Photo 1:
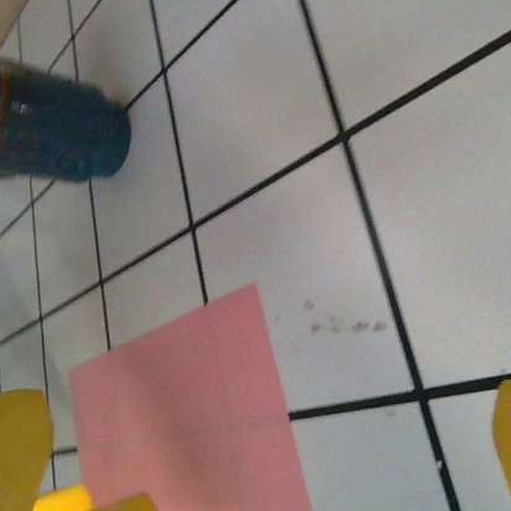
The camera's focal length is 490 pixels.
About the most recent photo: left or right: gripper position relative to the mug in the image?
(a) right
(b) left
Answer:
a
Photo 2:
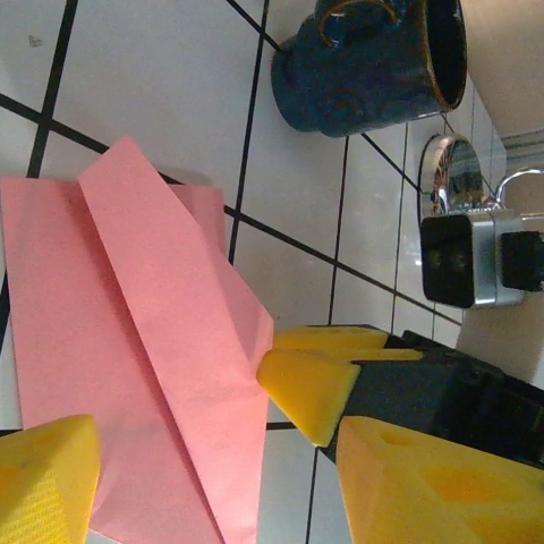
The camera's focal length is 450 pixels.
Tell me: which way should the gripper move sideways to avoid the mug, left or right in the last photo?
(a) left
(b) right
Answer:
a
